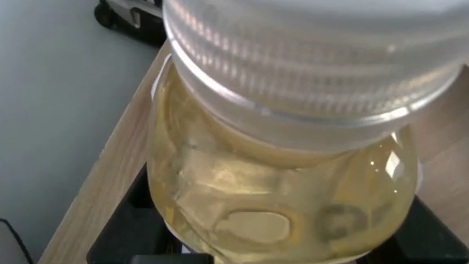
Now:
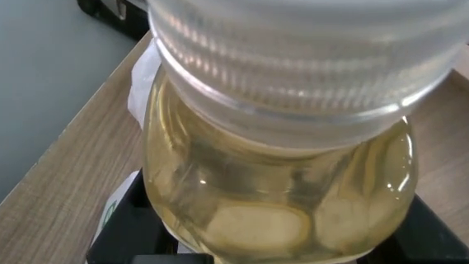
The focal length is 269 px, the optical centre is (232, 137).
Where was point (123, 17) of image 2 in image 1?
[138, 25]
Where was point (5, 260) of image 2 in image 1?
[76, 256]
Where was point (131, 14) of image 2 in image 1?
[146, 21]
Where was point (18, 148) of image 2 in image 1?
[59, 159]
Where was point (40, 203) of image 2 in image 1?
[93, 212]
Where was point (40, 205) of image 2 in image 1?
[94, 213]
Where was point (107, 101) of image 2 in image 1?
[134, 120]
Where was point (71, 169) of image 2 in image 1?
[112, 182]
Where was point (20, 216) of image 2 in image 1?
[81, 223]
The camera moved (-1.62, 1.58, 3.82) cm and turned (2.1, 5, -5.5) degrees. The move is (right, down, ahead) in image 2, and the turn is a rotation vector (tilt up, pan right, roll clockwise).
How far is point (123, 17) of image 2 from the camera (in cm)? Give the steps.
Match in image 1: (138, 25)
Lens distortion: small
With the camera's turn undone = (138, 25) rotated by (-2.1, -5, 5.5) degrees = (124, 23)
Disparity in y = 23 - 17 = 6 px, too small to triangulate
Depth by eye ≈ 143.2 cm
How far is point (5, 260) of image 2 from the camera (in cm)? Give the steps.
Match in image 1: (76, 256)
Lens distortion: small
With the camera's turn undone = (76, 256) rotated by (-2.1, -5, 5.5) degrees = (28, 258)
Disparity in x = 28 - 5 = 23 px
Pixels from centre = 28 - 232 = -204 px
Depth = (focal length × move right - pixels from centre × move ahead) / disparity = (269 × (-1.62) - (-204) × 3.82) / 23 = (-435.78 - (-779.28)) / 23 = 343.5 / 23 = 14.9 cm
